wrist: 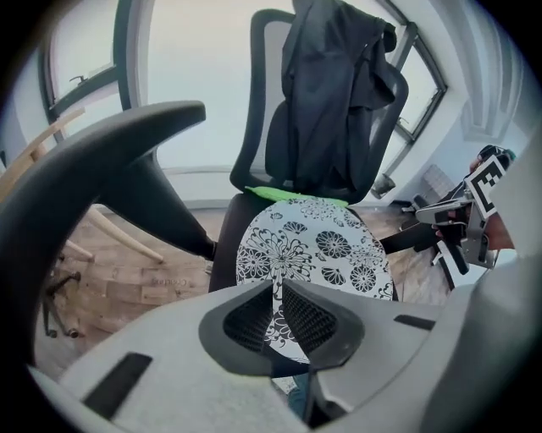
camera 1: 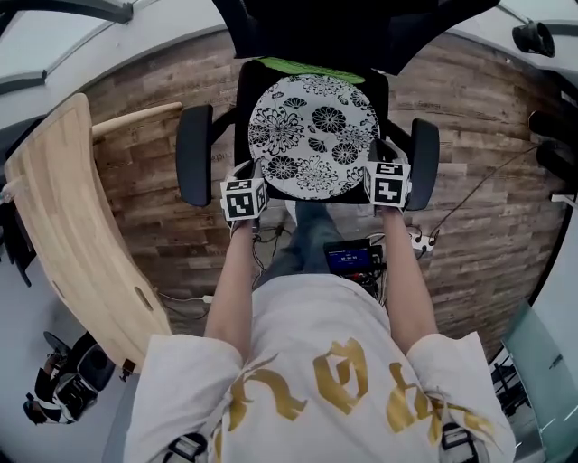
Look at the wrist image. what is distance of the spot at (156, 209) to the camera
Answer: around 9.5 cm
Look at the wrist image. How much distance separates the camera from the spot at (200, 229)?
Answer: around 21.2 cm
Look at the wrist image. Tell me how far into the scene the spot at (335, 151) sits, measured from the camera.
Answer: around 30.4 cm
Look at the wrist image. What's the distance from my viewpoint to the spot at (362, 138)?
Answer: around 27.9 cm
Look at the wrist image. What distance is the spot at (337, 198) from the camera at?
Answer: around 40.2 cm
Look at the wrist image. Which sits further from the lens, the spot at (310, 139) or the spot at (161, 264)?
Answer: the spot at (161, 264)
